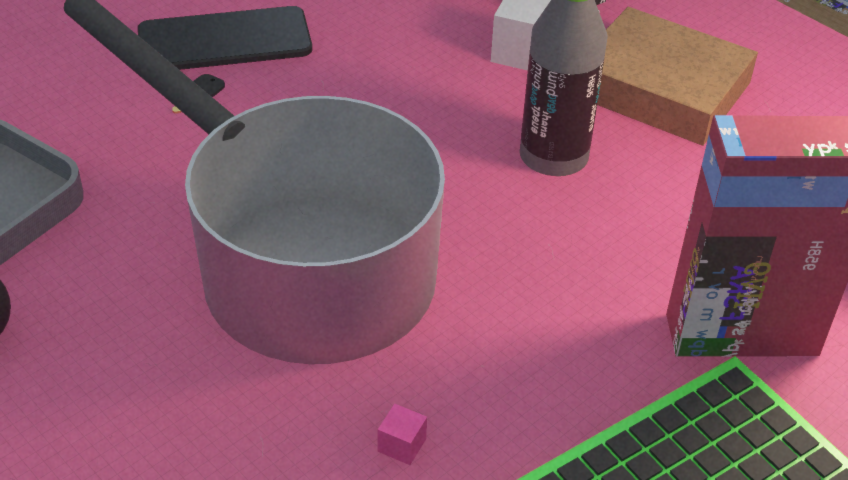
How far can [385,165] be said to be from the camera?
89.8cm

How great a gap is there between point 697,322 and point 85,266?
428 millimetres

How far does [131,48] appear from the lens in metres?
0.88

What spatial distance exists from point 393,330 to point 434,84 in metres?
0.29

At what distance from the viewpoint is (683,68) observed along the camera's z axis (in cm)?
101.5

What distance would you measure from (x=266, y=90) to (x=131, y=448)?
0.37 metres

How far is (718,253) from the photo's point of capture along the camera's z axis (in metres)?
0.77

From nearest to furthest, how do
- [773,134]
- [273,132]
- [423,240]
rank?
1. [773,134]
2. [423,240]
3. [273,132]

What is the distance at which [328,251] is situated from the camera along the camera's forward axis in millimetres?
893

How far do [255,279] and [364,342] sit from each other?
0.09 m

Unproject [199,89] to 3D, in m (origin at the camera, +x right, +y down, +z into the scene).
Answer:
(-0.158, -0.106, 0.870)

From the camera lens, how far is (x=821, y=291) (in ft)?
2.60

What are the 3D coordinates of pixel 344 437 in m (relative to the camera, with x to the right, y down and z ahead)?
(-0.050, 0.124, 0.780)

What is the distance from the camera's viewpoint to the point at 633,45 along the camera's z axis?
1.04 meters

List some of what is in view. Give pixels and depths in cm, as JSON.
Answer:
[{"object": "block", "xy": [402, 434], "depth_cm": 75.4}, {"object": "phone", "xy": [229, 37], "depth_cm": 107.4}]

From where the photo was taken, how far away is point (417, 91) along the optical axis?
103.9cm

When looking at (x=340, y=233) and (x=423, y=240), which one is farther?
(x=340, y=233)

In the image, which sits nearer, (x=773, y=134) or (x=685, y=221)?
(x=773, y=134)
